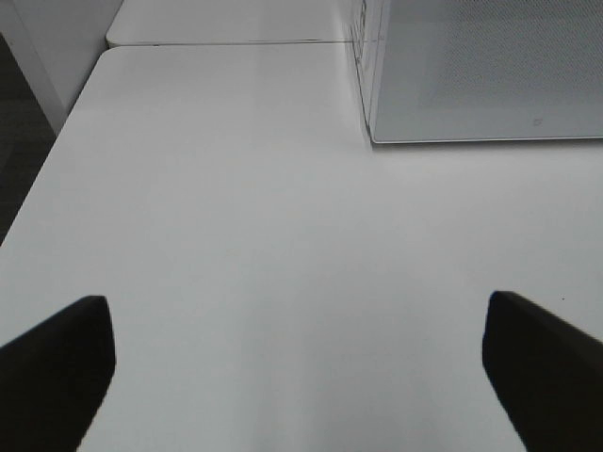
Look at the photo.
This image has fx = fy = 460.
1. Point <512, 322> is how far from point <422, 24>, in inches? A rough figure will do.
14 inches
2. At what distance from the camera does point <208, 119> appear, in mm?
558 millimetres
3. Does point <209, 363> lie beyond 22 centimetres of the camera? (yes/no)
Yes
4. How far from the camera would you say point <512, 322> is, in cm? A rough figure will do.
11 centimetres
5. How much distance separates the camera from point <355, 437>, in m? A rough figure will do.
0.32 metres
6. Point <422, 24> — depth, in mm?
403 millimetres
